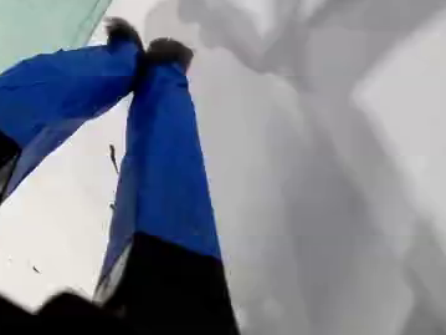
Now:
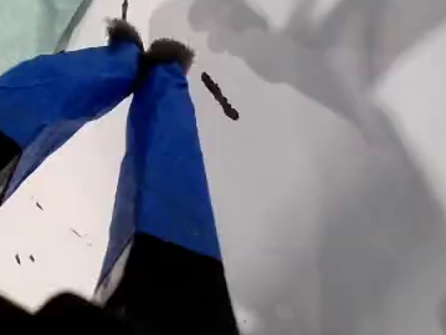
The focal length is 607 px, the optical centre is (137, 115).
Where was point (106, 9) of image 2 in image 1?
hidden
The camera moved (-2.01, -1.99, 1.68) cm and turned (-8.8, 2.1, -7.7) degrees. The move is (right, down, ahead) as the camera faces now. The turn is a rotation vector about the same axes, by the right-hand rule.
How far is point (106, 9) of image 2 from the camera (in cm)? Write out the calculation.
Match in image 1: hidden, so can't triangulate
Depth by eye ≈ 19.2 cm
